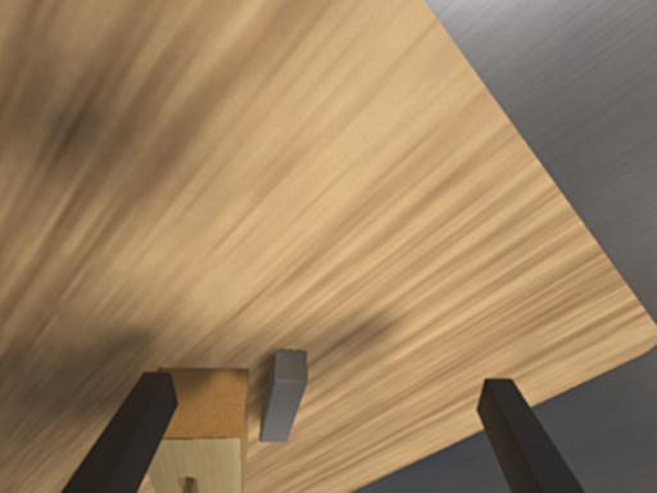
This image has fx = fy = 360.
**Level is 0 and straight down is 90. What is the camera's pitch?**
52 deg.

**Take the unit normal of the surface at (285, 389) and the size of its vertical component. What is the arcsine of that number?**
90 deg.

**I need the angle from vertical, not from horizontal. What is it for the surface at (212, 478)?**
90 deg.

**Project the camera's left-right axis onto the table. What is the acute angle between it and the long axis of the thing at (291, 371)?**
77 deg.

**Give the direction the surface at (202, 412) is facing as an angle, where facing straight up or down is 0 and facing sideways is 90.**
90 deg.

